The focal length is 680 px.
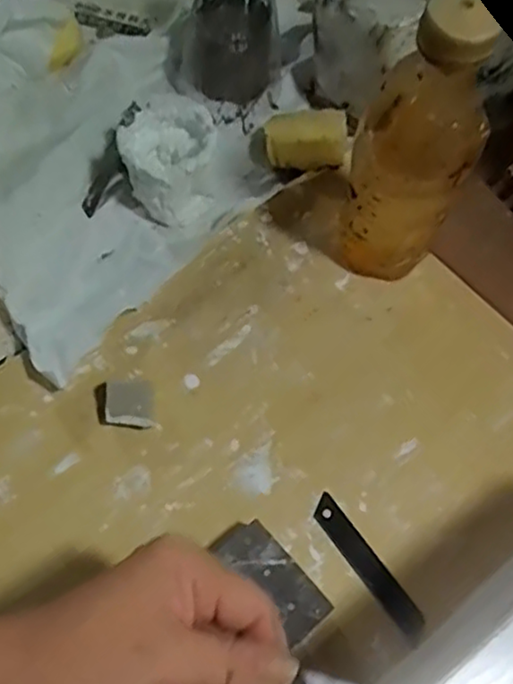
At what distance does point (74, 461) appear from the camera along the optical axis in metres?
0.433

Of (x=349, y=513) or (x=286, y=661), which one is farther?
(x=349, y=513)

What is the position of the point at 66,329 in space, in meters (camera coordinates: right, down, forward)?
(-0.136, -0.008, 0.487)

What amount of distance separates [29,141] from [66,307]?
16.3cm

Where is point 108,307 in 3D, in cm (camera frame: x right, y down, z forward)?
(-10.7, -2.5, 49.2)

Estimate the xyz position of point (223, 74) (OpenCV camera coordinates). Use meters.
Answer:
(-0.029, -0.226, 0.596)

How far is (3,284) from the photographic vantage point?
1.632ft

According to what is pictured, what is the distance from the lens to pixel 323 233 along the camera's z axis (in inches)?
21.39

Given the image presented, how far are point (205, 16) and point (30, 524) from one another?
1.373ft

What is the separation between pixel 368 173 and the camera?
42.4 centimetres

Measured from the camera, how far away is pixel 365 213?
0.460 metres

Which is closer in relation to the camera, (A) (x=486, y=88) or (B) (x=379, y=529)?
(B) (x=379, y=529)

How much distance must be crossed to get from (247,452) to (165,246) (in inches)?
7.27

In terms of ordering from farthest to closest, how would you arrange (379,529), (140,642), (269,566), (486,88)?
(486,88) > (379,529) > (269,566) > (140,642)

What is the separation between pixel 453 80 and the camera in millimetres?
363

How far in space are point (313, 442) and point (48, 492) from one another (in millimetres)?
173

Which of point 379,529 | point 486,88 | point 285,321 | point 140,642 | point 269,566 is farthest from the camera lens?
point 486,88

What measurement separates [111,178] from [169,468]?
262 mm

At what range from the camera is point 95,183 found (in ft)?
1.841

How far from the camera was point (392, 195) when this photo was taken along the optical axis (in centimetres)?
43.0

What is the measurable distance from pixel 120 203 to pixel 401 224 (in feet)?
0.764

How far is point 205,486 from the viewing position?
0.431m

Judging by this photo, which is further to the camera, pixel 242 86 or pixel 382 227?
pixel 242 86
